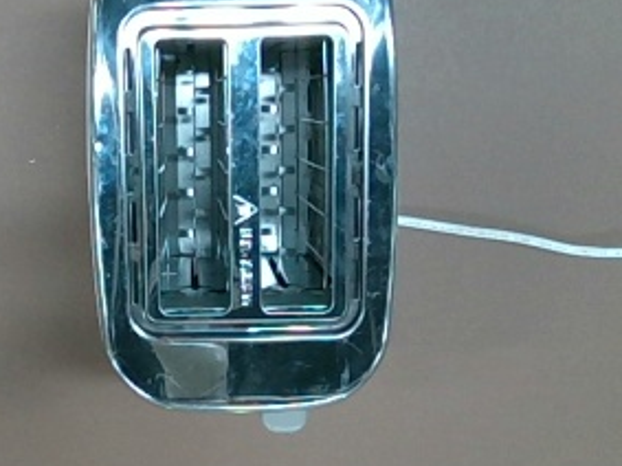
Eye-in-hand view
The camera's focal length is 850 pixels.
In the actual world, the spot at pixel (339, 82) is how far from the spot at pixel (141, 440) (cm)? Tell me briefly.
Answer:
Around 33.6 cm, point to point.
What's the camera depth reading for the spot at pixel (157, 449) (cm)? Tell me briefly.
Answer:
About 63.2 cm.
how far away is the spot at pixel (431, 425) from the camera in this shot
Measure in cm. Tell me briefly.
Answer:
65.7 cm, roughly.
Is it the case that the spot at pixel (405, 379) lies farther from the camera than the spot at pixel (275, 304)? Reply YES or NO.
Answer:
YES
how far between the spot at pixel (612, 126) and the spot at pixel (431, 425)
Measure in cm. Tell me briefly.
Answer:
Just about 25.1 cm.
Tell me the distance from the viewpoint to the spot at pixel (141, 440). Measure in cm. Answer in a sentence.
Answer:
I'd say 62.9 cm.
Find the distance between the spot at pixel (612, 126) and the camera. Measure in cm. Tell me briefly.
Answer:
Estimated at 64.0 cm.
